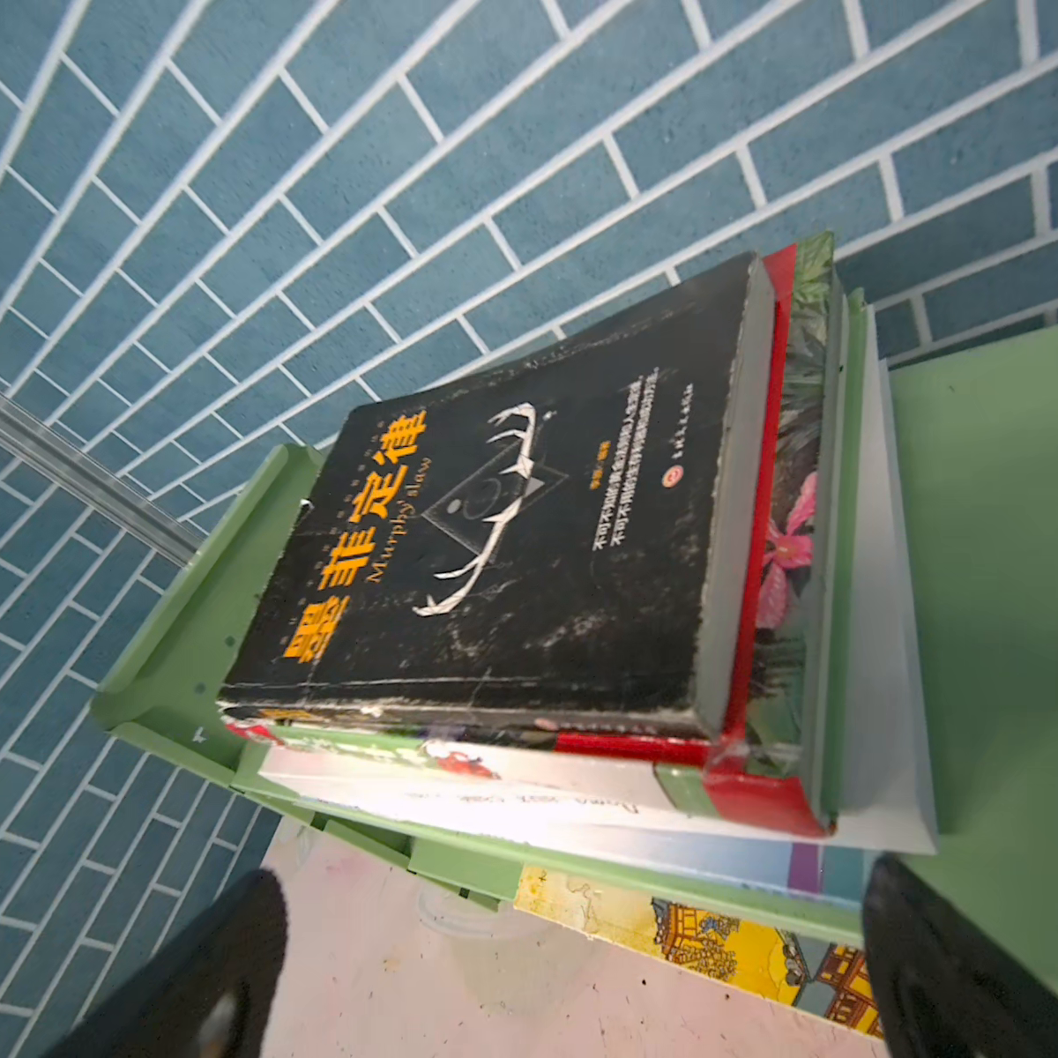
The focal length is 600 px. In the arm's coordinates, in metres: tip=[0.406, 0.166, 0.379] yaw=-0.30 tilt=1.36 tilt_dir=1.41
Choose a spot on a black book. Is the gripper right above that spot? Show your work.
Black book: at (509, 578)
Spot straight below the gripper: (756, 1024)
Offset right in the picture ≈ -0.025 m
Offset up in the picture ≈ 0.095 m
Picture right, in the arm's axes = (cos(yaw), sin(yaw)) = (cos(-0.30), sin(-0.30)) = (0.955, -0.296)
Picture up, in the arm's axes = (-sin(yaw), cos(yaw)) = (0.296, 0.955)
Move = offset right × picture right + offset up × picture up = -0.025 × (0.955, -0.296) + 0.095 × (0.296, 0.955) = (0.004, 0.098) m
New position = tip + move = (0.406, 0.166) + (0.004, 0.098) = (0.410, 0.264) m
Length of the move = √(0.004² + 0.098²) = 0.098 m
Lined up (within 0.02 m)? 0.098 ≥ 0.02, so no
